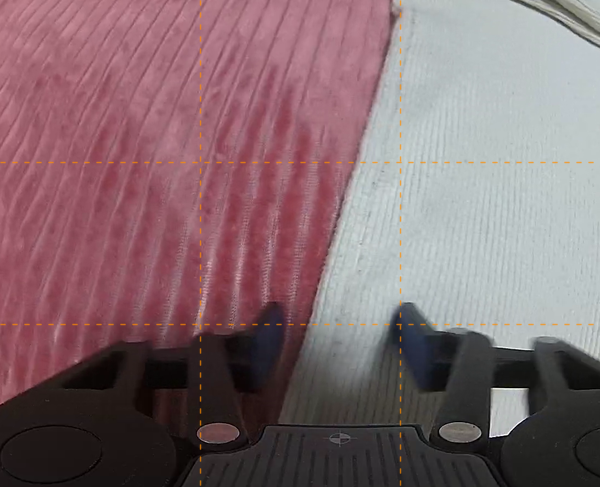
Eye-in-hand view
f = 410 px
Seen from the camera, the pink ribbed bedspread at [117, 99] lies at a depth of 0.189 metres.
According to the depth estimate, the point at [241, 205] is 0.175 metres from the camera.
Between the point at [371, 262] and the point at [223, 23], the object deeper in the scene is the point at [223, 23].
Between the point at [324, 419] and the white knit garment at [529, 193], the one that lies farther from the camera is the white knit garment at [529, 193].
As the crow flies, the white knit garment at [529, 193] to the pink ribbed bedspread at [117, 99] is 0.214 metres.
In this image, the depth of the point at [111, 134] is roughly 0.183 metres.
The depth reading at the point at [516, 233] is 0.171 metres.
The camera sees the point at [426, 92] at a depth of 0.189 metres.
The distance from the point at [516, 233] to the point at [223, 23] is 0.194 metres.
